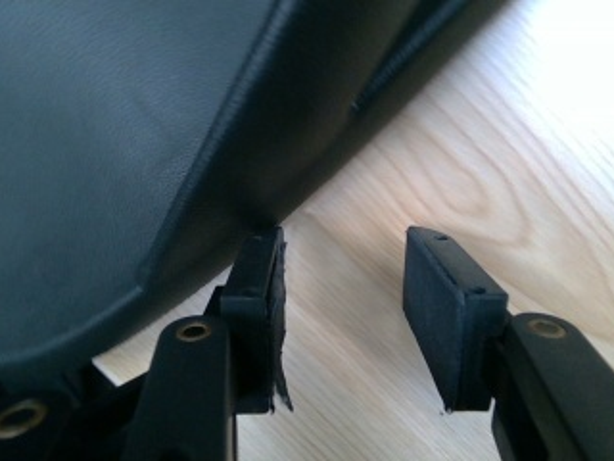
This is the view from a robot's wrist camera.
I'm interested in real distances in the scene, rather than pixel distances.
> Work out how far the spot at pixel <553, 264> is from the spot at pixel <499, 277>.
1.4 centimeters
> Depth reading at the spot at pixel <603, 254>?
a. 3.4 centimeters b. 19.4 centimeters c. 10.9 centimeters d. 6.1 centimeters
c.
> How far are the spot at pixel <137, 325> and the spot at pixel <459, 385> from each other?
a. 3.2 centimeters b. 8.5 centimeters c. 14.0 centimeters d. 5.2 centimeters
b.
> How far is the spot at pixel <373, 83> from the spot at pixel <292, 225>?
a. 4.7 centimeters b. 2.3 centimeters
a.
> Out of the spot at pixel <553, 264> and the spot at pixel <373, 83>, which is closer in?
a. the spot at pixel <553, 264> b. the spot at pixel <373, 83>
b.
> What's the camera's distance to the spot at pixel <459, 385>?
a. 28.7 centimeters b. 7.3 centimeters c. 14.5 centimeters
b.
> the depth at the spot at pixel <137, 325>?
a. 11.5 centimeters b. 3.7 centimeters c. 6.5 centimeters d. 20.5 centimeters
a.
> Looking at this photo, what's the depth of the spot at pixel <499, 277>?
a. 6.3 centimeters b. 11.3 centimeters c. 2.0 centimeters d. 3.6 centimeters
b.
